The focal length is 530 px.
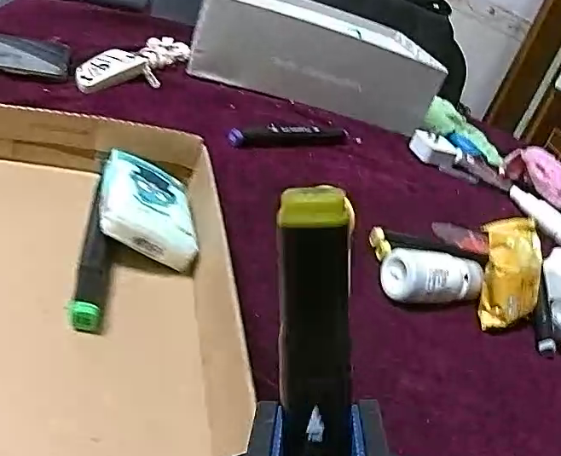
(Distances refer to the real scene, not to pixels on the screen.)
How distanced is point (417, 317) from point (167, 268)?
0.158m

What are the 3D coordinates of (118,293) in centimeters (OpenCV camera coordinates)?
(-8.0, 3.1, 24.7)

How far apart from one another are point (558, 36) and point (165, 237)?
176.2cm

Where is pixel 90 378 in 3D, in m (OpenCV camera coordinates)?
(-0.079, 0.060, 0.200)

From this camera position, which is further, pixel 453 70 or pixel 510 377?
pixel 453 70

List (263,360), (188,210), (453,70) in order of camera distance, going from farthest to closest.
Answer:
(453,70), (188,210), (263,360)

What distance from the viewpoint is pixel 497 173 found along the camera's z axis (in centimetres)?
60.0

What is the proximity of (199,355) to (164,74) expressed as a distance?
367 millimetres

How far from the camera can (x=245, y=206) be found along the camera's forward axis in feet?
1.184

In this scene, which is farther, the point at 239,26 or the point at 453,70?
the point at 453,70

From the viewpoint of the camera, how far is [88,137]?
0.316 m

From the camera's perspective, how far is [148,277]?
0.265 meters

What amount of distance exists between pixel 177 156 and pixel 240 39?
0.775 feet

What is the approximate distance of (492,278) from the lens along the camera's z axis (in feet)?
1.092

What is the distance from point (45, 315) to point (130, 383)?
0.052m

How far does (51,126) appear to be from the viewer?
30.6 cm

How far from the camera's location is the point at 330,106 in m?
0.575

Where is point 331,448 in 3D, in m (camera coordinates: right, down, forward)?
(0.010, 0.044, 0.097)

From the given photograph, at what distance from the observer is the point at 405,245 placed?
14.49 inches

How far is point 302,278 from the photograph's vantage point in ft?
0.321

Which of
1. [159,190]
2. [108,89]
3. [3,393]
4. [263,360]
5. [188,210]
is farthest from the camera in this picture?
[108,89]

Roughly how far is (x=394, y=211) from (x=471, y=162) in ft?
0.692

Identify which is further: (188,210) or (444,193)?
(444,193)
